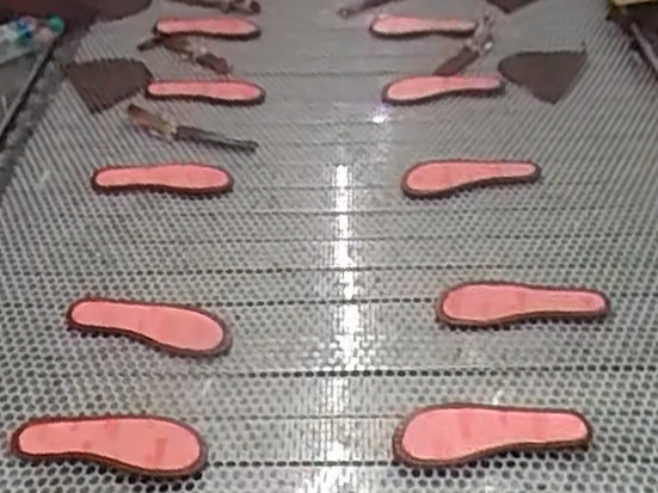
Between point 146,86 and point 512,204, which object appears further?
point 146,86

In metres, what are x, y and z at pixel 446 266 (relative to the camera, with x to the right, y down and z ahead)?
(0.163, 0.028, 1.158)

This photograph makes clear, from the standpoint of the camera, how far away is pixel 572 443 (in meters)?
0.94

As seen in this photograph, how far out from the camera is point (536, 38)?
1449 mm

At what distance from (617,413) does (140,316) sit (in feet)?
2.01

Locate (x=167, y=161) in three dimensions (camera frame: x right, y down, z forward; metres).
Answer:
(-0.271, -0.142, 1.402)

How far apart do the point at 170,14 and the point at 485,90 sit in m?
0.79

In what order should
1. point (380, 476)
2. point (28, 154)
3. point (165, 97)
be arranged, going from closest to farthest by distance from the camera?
point (380, 476) < point (28, 154) < point (165, 97)

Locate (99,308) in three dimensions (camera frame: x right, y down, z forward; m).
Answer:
(-0.307, 0.083, 1.113)

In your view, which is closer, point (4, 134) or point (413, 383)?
point (413, 383)

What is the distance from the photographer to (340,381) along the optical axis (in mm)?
1031

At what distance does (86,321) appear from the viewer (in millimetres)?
1110

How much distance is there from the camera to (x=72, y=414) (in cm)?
100.2

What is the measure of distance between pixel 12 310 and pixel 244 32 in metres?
0.93

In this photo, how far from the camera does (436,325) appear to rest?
3.533ft

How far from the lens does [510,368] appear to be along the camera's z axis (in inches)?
40.51

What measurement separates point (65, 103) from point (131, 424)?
84.0 centimetres

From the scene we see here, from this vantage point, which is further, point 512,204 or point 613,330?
point 512,204

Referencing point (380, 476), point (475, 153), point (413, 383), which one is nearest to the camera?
point (380, 476)

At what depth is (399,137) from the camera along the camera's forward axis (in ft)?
4.45

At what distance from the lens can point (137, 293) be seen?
3.851 feet

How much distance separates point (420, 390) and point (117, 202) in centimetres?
59.9

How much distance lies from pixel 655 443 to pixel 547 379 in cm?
14.1
